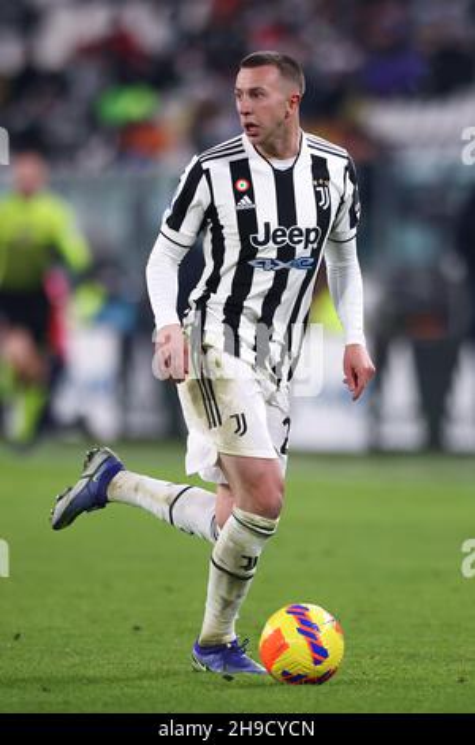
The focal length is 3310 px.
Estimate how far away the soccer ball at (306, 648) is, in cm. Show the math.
Endpoints: (258, 644), (344, 644)
Actual size ≈ 27.5 cm
Size in the image = 344 - 258 = 86 px
Distance from the camera = focal length * actual size / size in the image = 3310 * 27.5 / 86 = 1058.4 cm
